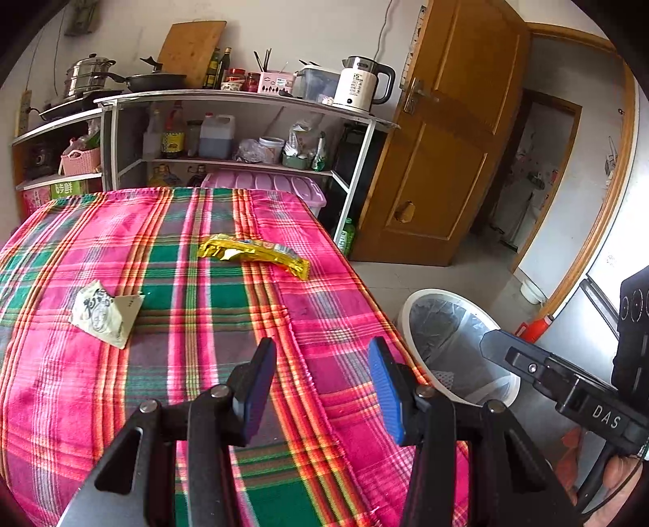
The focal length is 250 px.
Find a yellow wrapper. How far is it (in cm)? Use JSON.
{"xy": [254, 252], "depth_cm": 25.7}
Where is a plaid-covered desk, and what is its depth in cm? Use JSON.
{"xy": [333, 308], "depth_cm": 25.6}
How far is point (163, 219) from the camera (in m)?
0.311
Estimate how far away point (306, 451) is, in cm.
13.7
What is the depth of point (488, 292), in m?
1.527
